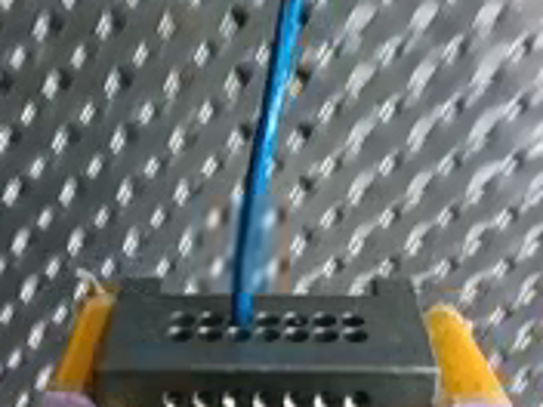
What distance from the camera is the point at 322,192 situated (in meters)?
0.317

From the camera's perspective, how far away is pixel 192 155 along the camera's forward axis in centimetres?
31.3

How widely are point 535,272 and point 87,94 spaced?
0.166m

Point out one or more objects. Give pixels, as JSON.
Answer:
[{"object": "connector", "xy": [269, 346]}]

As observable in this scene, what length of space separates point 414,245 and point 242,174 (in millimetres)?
66

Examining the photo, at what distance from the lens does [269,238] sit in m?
0.327

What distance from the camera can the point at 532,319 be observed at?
33.7 cm

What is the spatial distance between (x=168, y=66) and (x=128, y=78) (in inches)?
0.55

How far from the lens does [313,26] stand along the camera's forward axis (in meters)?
0.292

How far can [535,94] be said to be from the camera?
0.983 feet

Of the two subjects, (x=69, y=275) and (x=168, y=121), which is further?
(x=69, y=275)

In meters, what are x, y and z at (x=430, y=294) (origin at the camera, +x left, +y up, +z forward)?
(-0.057, -0.033, 0.334)

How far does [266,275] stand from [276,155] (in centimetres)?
4.8

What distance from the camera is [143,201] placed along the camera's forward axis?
1.056 ft

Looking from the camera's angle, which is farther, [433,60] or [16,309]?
[16,309]

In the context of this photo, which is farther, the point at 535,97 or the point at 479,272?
the point at 479,272

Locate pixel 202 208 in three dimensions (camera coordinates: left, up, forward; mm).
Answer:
(24, -2, 322)

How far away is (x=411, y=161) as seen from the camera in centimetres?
31.1
